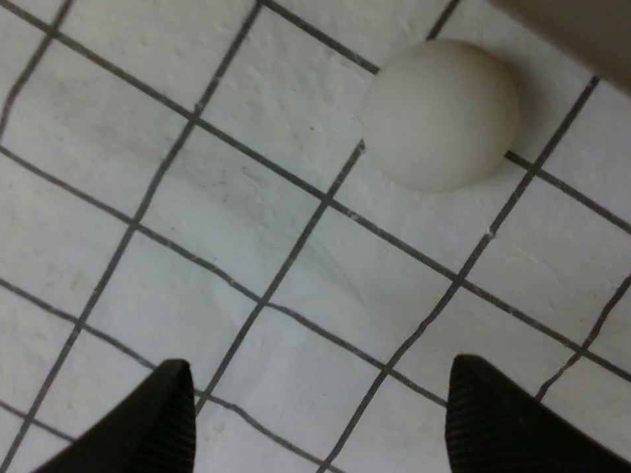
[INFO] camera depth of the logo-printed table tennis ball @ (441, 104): 5.6 in
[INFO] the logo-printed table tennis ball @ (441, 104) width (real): 1.5 in
